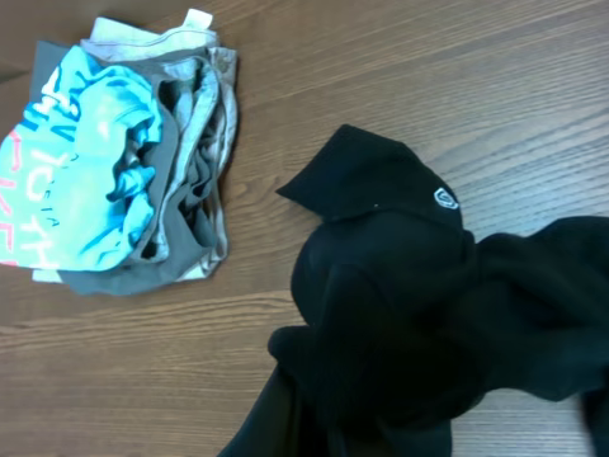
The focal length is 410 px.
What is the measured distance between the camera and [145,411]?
18.34 inches

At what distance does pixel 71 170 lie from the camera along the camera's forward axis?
41.1 centimetres

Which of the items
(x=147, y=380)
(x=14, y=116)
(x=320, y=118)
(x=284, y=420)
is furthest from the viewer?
(x=14, y=116)

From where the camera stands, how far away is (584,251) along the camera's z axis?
324 mm

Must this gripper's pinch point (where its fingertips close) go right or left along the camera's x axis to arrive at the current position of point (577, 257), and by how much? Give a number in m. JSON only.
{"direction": "right", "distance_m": 0.220}

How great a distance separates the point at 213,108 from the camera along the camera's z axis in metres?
0.425

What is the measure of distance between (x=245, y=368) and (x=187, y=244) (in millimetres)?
145

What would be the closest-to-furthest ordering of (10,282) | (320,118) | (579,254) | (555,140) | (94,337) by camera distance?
(579,254) → (555,140) → (320,118) → (94,337) → (10,282)

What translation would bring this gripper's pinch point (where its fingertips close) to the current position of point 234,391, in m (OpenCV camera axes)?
(-0.075, 0.136, 0.335)

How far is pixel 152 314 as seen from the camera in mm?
481

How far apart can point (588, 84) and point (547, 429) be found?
11.63 inches

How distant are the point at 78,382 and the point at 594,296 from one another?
21.81 inches

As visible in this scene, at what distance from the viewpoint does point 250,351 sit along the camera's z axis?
430 millimetres

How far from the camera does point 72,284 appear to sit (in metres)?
0.452

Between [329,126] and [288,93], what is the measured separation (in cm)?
6.6

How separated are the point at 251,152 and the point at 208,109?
0.069 metres

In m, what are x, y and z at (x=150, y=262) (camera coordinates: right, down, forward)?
(-0.151, 0.033, 0.409)

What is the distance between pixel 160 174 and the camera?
0.418 meters

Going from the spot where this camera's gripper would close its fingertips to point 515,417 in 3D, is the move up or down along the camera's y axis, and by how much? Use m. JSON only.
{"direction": "down", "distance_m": 0.123}

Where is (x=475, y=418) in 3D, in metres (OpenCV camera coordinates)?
(0.146, 0.162, 0.346)

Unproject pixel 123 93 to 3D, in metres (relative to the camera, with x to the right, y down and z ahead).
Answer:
(-0.183, -0.137, 0.421)

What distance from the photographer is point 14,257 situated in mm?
440

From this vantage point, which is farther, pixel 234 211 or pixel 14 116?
pixel 14 116

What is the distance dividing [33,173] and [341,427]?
18.88 inches

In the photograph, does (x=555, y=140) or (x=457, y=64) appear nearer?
(x=555, y=140)

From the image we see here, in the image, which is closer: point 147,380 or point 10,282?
point 147,380

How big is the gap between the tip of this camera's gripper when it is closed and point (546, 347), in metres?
0.271
